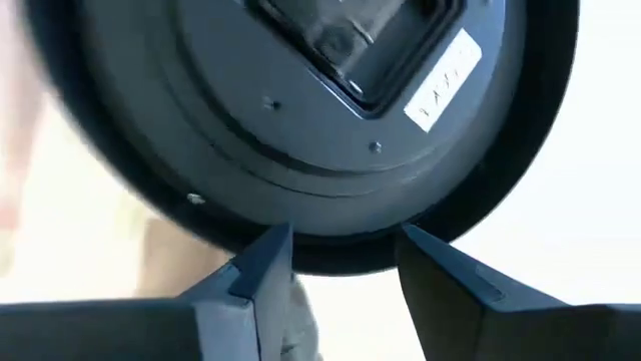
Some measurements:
Operator: Give me the depth of the surface at (x=578, y=236).
a. 19.9cm
b. 9.2cm
c. 4.3cm
d. 43.0cm
Robot: a
Operator: distance camera the surface at (x=203, y=108)
a. 3.7cm
b. 10.9cm
c. 2.2cm
d. 6.4cm
Robot: b
Operator: Along the viewing direction, how far away is the surface at (x=215, y=218)?
a. 35.4cm
b. 21.1cm
c. 59.6cm
d. 12.5cm
Robot: d
Operator: What depth would a depth sensor at the camera report for the surface at (x=66, y=49)?
a. 5.7cm
b. 19.8cm
c. 10.6cm
d. 36.9cm
Robot: c
Operator: From where this photo was taken, how far away is the surface at (x=243, y=347)?
a. 2.9cm
b. 12.2cm
c. 5.9cm
d. 1.4cm
Robot: c
Operator: In this picture, how far from the camera is the surface at (x=582, y=57)?
a. 9.4cm
b. 36.8cm
c. 18.6cm
d. 72.7cm
Robot: c
Operator: Compute the depth of the surface at (x=475, y=247) in camera coordinates.
a. 17.9cm
b. 25.2cm
c. 35.4cm
Robot: a
Operator: Distance from the surface at (x=475, y=247) to the surface at (x=66, y=49)?
a. 36.2cm
b. 20.0cm
c. 65.5cm
d. 11.0cm
Robot: b
